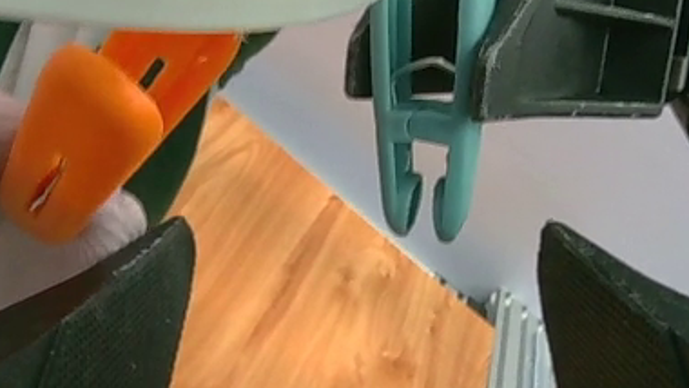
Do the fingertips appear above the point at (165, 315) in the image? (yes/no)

Yes.

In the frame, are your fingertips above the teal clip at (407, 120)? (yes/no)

No.

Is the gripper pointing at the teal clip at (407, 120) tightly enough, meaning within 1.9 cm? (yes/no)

No.

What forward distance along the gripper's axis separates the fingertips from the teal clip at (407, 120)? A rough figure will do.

~1 cm.

